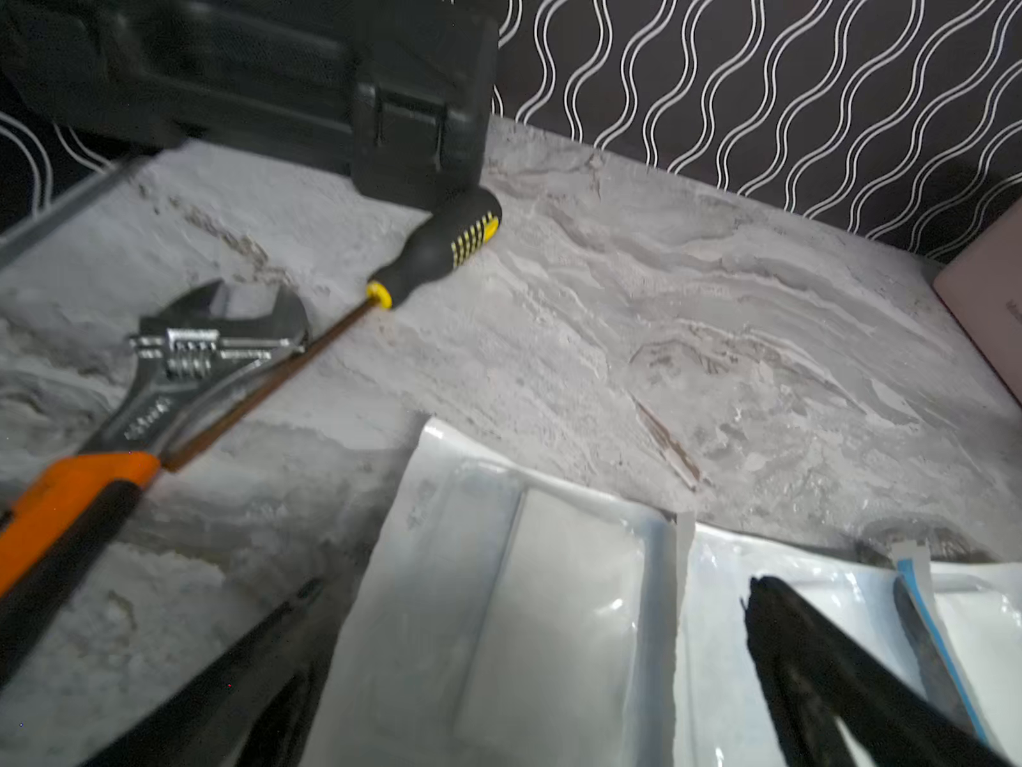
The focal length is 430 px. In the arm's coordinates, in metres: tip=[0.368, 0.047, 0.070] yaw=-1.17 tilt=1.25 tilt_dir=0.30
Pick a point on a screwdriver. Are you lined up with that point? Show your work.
Screwdriver: at (462, 225)
Spot straight below the gripper: (501, 663)
Gap right in the picture ≈ -0.040 m
Gap up in the picture ≈ 0.180 m
Picture right, in the arm's axes = (cos(yaw), sin(yaw)) = (cos(-1.17), sin(-1.17)) = (0.390, -0.921)
Picture up, in the arm's axes = (-sin(yaw), cos(yaw)) = (0.921, 0.390)
Move = gap right × picture right + gap up × picture up = -0.040 × (0.390, -0.921) + 0.180 × (0.921, 0.390) = (0.150, 0.107) m
Goal = tip + move = (0.368, 0.047) + (0.150, 0.107) = (0.518, 0.154) m
Distance to move = √(0.150² + 0.107²) = 0.184 m
Lined up (within 0.02 m)? 0.184 ≥ 0.02, so no
